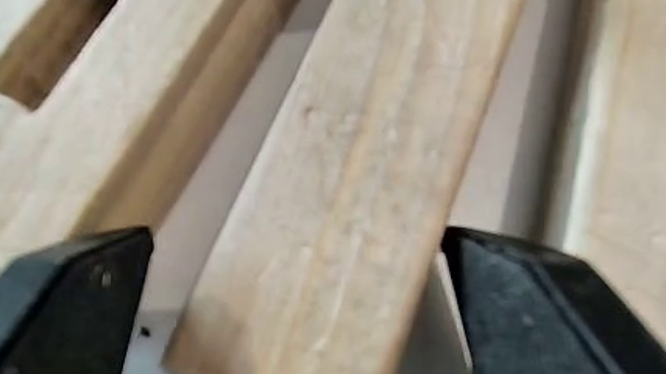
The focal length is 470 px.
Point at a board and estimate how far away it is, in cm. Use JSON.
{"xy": [301, 304], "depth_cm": 8.4}
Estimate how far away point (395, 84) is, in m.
0.097
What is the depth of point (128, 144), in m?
0.093
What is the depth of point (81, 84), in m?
0.098
